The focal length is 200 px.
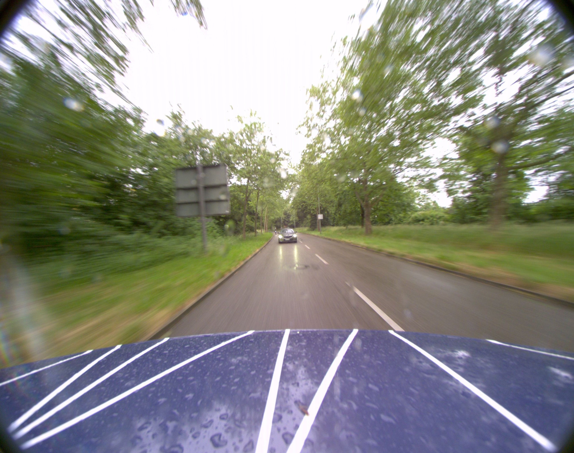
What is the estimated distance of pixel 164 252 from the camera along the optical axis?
8.77 meters

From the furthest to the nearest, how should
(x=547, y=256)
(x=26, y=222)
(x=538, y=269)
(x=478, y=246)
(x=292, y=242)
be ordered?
1. (x=292, y=242)
2. (x=478, y=246)
3. (x=547, y=256)
4. (x=26, y=222)
5. (x=538, y=269)

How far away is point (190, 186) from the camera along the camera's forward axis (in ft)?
32.8

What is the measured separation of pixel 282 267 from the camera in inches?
332

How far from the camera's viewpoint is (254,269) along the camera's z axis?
27.2ft

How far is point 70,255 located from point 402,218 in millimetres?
49587

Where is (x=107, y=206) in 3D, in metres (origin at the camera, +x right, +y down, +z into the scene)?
(-10.06, -1.22, 11.20)

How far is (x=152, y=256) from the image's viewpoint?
823 centimetres

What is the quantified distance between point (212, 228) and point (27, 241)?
12.3m

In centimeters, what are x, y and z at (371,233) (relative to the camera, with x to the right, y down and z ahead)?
(839, 46, 2031)

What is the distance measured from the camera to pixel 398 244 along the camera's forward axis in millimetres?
13134

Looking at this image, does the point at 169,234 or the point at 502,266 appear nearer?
the point at 502,266

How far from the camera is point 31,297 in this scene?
4346 millimetres

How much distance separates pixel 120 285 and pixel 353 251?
11.8 metres

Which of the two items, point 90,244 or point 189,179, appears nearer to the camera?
point 90,244

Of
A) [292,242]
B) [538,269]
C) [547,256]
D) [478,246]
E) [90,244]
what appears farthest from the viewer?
[292,242]

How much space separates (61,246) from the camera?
261 inches

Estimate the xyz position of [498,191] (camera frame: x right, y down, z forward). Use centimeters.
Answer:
(979, -174, 936)

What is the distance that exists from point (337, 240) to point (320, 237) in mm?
8651

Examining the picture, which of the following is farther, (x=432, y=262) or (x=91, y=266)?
(x=432, y=262)

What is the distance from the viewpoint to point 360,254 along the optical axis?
12.1m

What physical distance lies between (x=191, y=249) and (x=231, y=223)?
699 inches

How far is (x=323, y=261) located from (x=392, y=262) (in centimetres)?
312
